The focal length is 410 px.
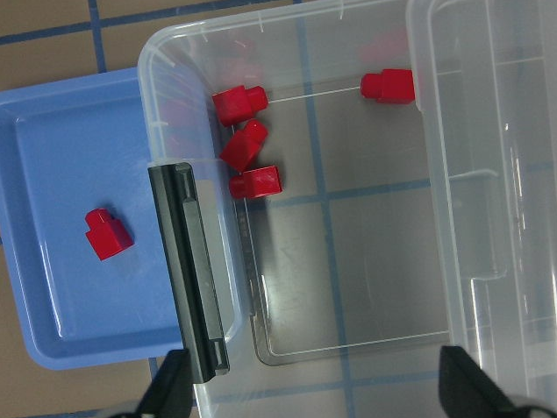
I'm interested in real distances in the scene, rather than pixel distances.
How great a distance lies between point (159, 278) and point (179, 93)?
0.24 meters

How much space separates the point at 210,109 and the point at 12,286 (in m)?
0.31

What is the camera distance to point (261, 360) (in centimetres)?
50.3

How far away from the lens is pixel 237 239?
0.48 meters

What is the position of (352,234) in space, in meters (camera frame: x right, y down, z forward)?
(0.088, 0.030, 0.486)

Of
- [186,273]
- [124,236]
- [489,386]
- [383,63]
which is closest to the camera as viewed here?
[489,386]

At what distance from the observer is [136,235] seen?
497 millimetres

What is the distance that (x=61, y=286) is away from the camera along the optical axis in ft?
1.66

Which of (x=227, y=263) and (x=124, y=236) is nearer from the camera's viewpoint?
(x=227, y=263)

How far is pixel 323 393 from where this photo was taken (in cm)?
50.4

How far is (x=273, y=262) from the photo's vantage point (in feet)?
1.61

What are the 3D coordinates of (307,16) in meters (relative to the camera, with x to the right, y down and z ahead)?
(0.022, -0.145, 0.307)

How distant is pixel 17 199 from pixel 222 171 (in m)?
0.25

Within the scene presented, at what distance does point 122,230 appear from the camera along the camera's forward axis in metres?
0.49

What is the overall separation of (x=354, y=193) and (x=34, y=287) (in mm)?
402

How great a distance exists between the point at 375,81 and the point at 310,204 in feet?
0.51

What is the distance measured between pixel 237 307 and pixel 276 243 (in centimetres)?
8.9

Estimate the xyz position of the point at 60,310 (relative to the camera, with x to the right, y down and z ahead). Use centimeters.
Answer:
(-27.2, 12.7, 51.0)

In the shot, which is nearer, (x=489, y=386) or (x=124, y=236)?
(x=489, y=386)

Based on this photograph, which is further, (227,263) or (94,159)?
(94,159)

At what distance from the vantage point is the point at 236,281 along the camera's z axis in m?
0.47

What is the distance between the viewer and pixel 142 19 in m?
0.48

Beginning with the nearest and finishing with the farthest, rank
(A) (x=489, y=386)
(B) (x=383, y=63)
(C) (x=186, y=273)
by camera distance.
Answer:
(A) (x=489, y=386)
(C) (x=186, y=273)
(B) (x=383, y=63)
